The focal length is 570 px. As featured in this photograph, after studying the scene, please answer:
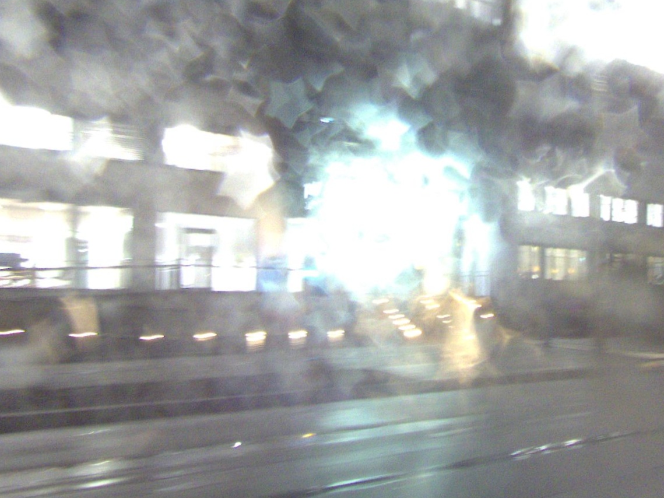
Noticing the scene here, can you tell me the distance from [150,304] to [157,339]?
3.23 meters

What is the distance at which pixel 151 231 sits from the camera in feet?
67.1

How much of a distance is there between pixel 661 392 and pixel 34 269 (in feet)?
57.9

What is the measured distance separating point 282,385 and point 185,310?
849 cm

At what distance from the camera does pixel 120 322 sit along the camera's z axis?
1577 centimetres

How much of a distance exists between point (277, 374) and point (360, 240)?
1361 cm

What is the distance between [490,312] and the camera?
20788mm

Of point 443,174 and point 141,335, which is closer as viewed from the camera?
point 141,335

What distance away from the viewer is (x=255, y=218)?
73.4 ft

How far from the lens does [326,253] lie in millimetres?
20868

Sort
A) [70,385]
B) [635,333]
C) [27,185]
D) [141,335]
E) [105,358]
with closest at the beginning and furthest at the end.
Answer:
[70,385] < [105,358] < [141,335] < [27,185] < [635,333]

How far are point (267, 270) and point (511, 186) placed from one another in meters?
14.1

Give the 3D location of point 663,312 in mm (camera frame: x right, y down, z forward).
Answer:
(12987, 2389, 22158)

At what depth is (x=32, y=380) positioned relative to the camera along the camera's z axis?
8.00 metres

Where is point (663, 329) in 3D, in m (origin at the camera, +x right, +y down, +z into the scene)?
(12.95, 3.02, 22.09)

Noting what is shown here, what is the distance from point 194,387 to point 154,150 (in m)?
14.0

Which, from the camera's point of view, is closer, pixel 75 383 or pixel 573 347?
pixel 75 383

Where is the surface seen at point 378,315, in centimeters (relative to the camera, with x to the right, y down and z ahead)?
(145, 203, 1790)

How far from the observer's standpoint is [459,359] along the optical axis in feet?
40.9

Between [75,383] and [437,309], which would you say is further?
[437,309]

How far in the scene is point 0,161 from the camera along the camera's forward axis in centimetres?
1831

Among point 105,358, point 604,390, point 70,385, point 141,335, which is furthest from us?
point 141,335

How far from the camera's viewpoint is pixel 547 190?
30432 millimetres
